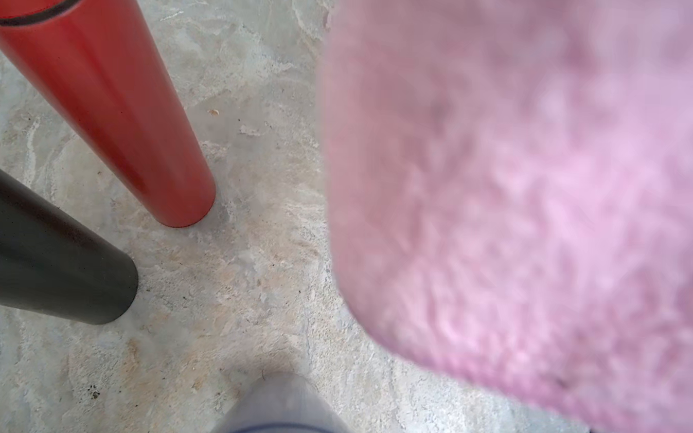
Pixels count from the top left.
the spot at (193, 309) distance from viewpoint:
26.6cm
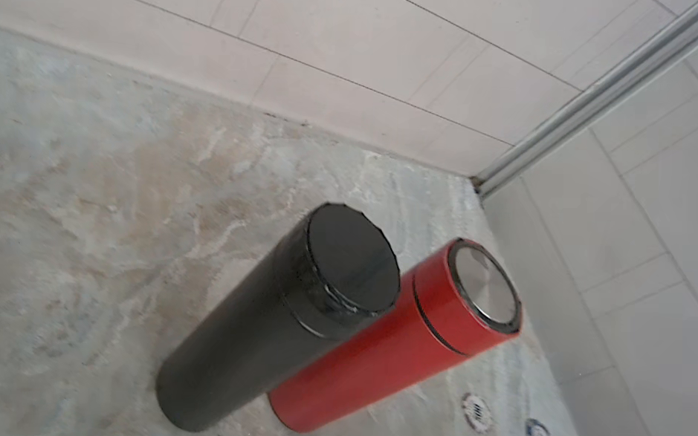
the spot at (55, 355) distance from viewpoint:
34.1cm
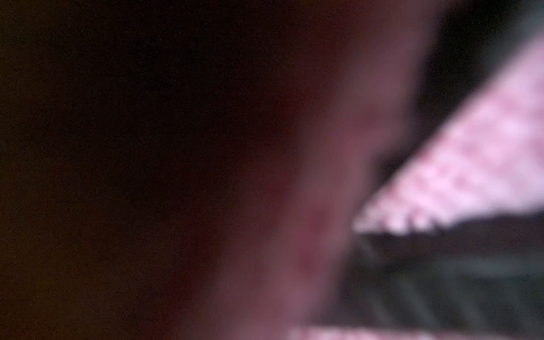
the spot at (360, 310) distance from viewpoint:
7.9cm
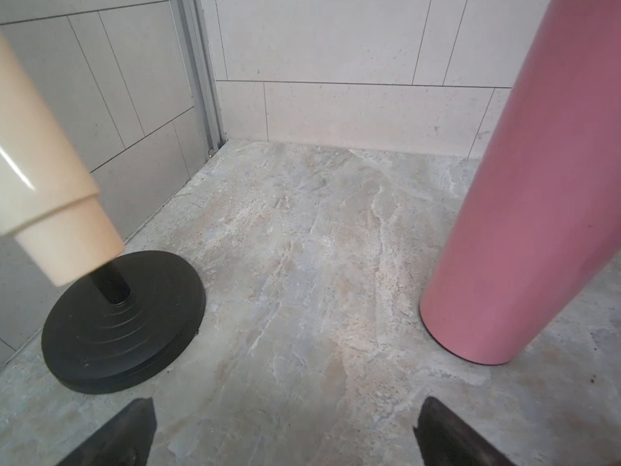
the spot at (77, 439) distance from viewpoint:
14.6cm
